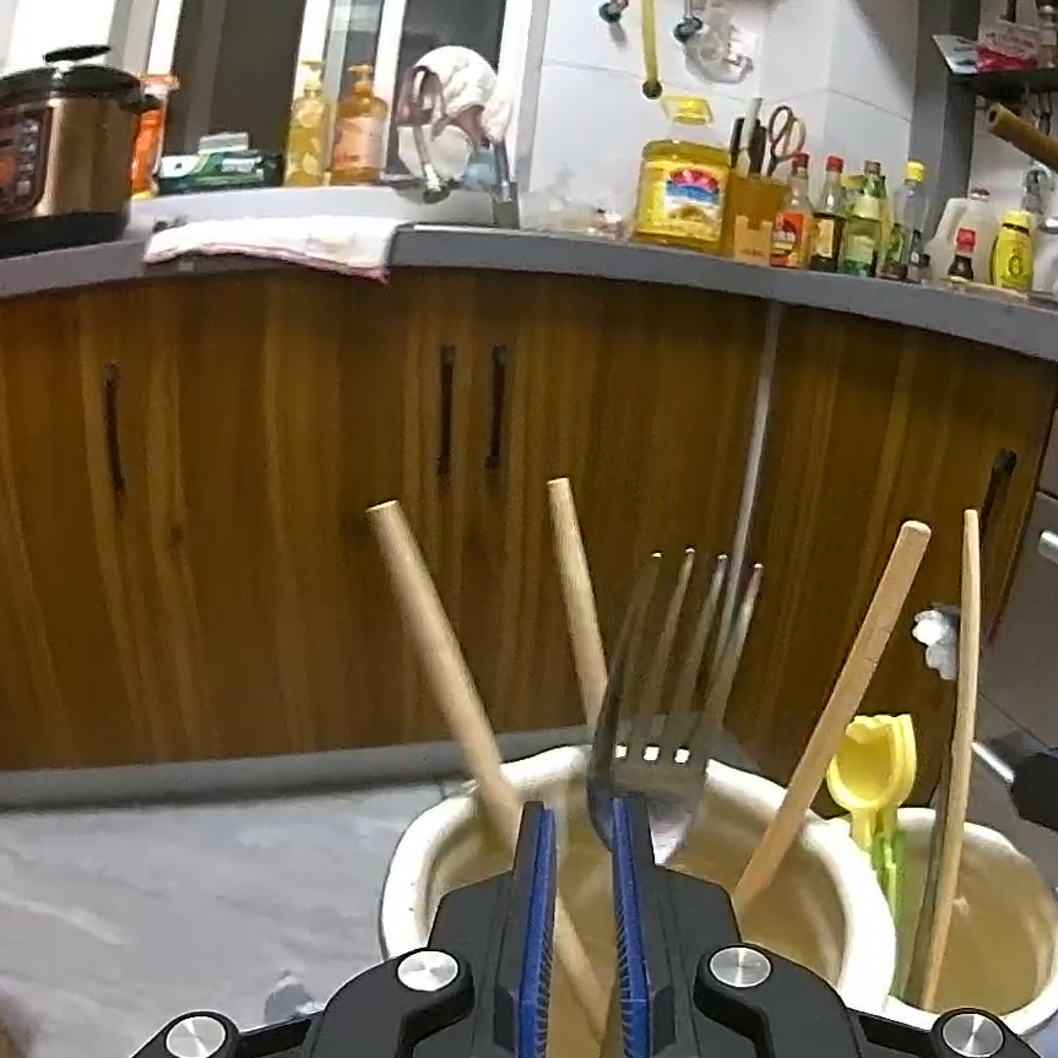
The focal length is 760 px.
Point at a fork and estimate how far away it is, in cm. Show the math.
Position in the image: (651, 749)
Edge pixels: (605, 687), (723, 718)
Size in pixels = sqrt((723 - 605)^2 + (718 - 687)^2) = 122 px
Physical size ≈ 2.3 cm
Distance from the camera = focal length * physical size / size in pixels = 760 * 2.3 / 122 = 14.3 cm
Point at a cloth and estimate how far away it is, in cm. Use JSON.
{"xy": [352, 245], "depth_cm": 71.0}
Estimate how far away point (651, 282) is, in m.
0.87
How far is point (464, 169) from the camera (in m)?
1.08
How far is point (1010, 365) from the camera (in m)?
0.59
